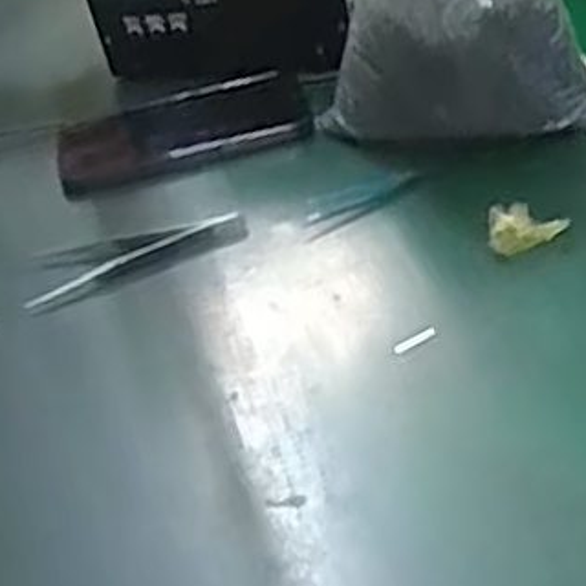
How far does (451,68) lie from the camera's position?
2.089 ft

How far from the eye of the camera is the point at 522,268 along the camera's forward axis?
1.907ft

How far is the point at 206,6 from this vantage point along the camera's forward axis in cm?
78.9

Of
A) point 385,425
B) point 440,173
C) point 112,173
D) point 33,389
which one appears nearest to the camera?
point 385,425

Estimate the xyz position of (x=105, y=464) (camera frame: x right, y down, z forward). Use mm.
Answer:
(-84, 78, 531)

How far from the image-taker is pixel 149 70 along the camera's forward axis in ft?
2.70

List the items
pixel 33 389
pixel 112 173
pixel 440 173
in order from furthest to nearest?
pixel 112 173 → pixel 440 173 → pixel 33 389

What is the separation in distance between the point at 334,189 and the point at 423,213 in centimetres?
6.0

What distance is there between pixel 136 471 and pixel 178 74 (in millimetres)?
379

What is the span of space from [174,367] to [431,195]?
0.586 ft

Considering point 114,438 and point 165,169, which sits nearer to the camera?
point 114,438

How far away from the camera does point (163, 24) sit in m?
0.80

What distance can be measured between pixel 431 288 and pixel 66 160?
29.7cm

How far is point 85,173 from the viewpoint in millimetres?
737

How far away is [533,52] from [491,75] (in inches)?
1.09

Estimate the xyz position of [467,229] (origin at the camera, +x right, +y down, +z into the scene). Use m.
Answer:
(0.094, -0.034, 0.607)

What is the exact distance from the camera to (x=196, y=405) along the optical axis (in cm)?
54.7

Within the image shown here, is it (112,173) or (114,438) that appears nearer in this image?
(114,438)

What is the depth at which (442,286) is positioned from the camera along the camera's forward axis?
579 millimetres

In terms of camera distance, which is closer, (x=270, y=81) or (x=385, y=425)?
(x=385, y=425)

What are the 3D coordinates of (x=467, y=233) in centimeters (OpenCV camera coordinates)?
(9.4, -3.2, 60.4)

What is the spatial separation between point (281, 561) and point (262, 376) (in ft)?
0.37

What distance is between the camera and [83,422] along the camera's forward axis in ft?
1.84
